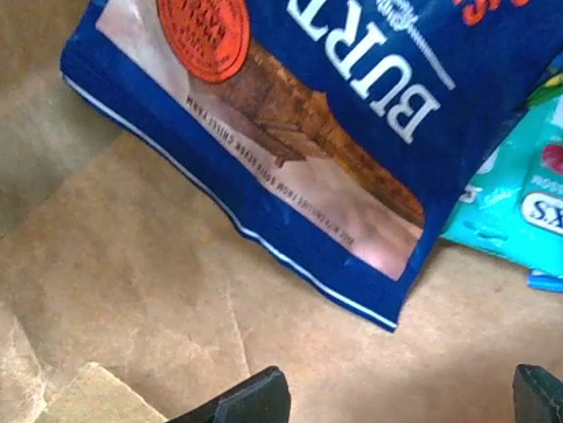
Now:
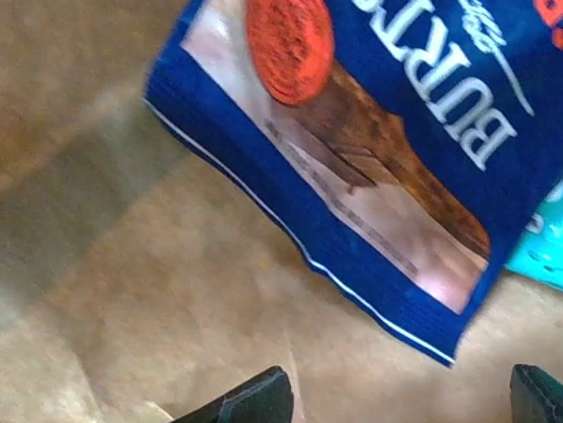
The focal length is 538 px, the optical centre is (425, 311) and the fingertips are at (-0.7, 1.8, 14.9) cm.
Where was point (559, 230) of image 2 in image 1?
[491, 200]
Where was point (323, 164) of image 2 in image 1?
[249, 139]
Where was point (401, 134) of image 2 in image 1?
[325, 109]
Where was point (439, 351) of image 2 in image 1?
[381, 317]
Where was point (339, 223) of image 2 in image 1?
[270, 195]
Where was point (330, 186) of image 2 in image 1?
[257, 160]
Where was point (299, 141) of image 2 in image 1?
[223, 117]
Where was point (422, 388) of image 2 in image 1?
[366, 351]
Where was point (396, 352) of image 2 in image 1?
[339, 319]
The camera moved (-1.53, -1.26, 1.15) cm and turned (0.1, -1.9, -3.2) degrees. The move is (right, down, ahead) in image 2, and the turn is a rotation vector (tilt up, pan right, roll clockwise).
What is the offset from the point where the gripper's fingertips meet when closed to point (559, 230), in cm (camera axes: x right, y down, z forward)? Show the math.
Same point in image 1: (491, 200)
Lens distortion: small
With the camera's turn undone = (491, 200) rotated by (-0.1, 1.9, 3.2) degrees = (515, 205)
Disparity in x = 515 - 559 = -44 px
Pixels from centre = 515 - 425 = 90 px
Depth = (focal length · move right - pixels from centre · move ahead) / disparity = (538 · (-1.53) - 90 · 1.15) / (-44) = (-823.14 - 103.5) / (-44) = -926.64 / (-44) = 21.1 cm
Right of the camera = (x - centre x) · depth / focal length = (559 - 425) · 21.1 / 538 = 5.3 cm
Down from the camera = (y - centre y) · depth / focal length = (230 - 311) · 21.1 / 538 = -3.2 cm
From the fingertips = (right, down, depth) - fingertips = (5.3, -3.2, 21.1) - (-0.7, 1.8, 14.9) = (6.0, -5.0, 6.2) cm
If I closed now, would that point be between the fingertips? no
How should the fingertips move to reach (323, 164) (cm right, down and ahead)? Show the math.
Same point in image 1: (249, 139)
Lens distortion: small
With the camera's turn undone = (249, 139) rotated by (-0.1, 1.9, 3.2) degrees = (278, 133)
Disparity in x = 278 - 323 = -45 px
Pixels from centre = 278 - 425 = -147 px
Depth = (focal length · move right - pixels from centre · move ahead) / disparity = (538 · (-1.53) - (-147) · 1.15) / (-45) = (-823.14 - (-169.05)) / (-45) = -654.09 / (-45) = 14.5 cm
Right of the camera = (x - centre x) · depth / focal length = (323 - 425) · 14.5 / 538 = -2.7 cm
Down from the camera = (y - centre y) · depth / focal length = (164 - 311) · 14.5 / 538 = -4.0 cm
From the fingertips = (right, down, depth) - fingertips = (-2.7, -4.0, 14.5) - (-0.7, 1.8, 14.9) = (-2.0, -5.8, -0.4) cm
If I closed now, would that point be between the fingertips? no
